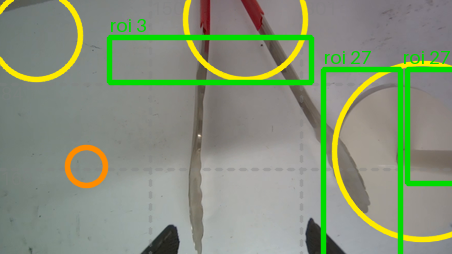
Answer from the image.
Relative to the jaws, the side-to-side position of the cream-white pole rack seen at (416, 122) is 17.8 cm right.
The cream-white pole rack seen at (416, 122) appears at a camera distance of 17.7 cm.
